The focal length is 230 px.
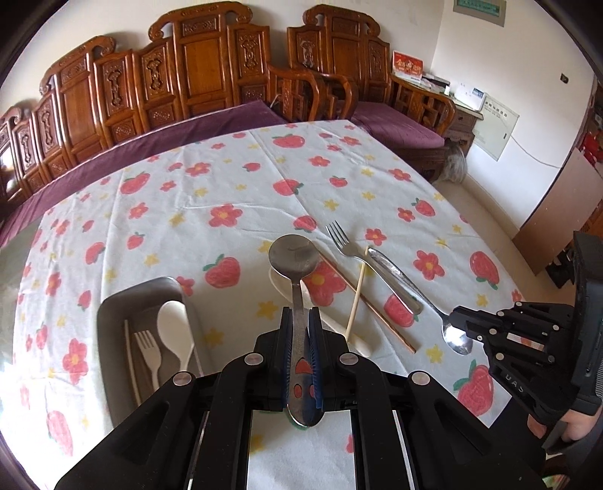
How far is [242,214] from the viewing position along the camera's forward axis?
36.2cm

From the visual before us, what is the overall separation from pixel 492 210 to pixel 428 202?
1483mm

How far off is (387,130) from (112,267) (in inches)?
40.71

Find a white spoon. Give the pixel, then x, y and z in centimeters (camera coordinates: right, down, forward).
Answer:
[174,332], at (-14.4, 8.6, 22.6)

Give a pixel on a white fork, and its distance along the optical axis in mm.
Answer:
(148, 352), 210 mm

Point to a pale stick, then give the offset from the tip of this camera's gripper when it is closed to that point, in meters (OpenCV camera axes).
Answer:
[130, 358], offset (-0.210, 0.091, 0.076)

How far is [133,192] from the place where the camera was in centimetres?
39.2

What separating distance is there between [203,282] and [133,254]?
0.146 meters

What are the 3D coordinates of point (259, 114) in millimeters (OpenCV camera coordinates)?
(-184, -633, 886)

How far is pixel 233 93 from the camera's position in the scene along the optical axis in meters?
0.936

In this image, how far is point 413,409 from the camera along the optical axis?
0.179ft

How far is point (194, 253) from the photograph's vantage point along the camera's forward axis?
311 mm

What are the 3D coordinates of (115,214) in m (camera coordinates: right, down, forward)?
(-0.377, -0.086, 0.353)

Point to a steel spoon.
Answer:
(294, 260)

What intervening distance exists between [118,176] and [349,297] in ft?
1.992

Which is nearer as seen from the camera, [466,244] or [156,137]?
[466,244]

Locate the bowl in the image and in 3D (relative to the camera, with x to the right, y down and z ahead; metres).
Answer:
(456, 339), at (0.149, 0.079, 0.175)

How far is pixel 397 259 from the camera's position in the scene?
12.98 inches

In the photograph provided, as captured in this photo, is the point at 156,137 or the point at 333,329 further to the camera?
the point at 156,137

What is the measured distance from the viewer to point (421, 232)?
36.9 cm

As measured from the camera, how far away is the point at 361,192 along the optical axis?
0.419 metres

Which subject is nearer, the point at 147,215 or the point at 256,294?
the point at 256,294
